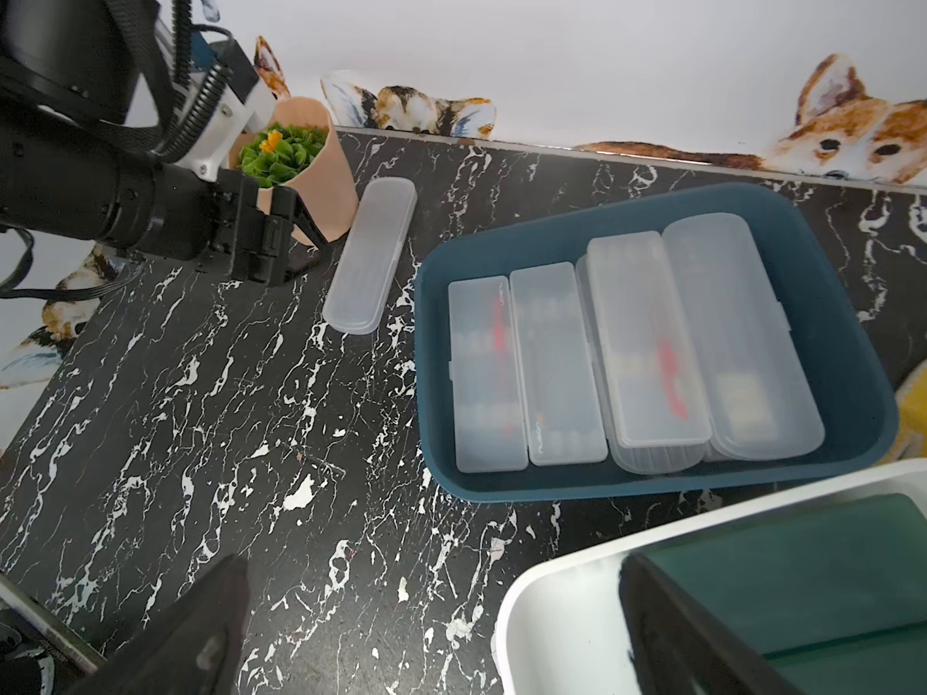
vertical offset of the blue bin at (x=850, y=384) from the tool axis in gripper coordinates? Down: 6.2 centimeters
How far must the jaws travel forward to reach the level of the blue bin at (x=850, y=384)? Approximately 18.9 centimeters
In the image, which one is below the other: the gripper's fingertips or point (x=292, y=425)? The gripper's fingertips
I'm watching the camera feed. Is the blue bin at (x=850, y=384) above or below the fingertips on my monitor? Above
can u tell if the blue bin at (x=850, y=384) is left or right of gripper Right
